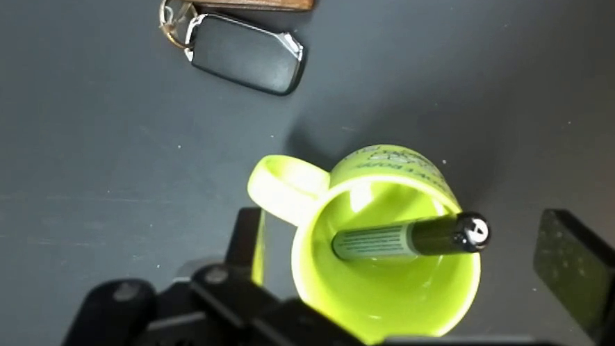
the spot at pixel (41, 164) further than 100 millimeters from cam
yes
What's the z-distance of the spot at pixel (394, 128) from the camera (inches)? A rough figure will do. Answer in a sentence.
The range from the camera to the spot at pixel (394, 128) is 12 inches.
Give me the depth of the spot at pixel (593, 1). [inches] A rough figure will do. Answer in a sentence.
The spot at pixel (593, 1) sits 11 inches from the camera.
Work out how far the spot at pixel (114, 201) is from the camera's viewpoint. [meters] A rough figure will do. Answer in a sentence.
Measured from the camera, the spot at pixel (114, 201) is 0.36 meters away.
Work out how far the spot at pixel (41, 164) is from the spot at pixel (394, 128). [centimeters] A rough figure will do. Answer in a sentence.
The 3D distance between the spot at pixel (41, 164) and the spot at pixel (394, 128) comes to 25 centimeters.
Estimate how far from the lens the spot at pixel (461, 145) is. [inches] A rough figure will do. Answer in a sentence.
The distance from the camera to the spot at pixel (461, 145) is 12 inches.
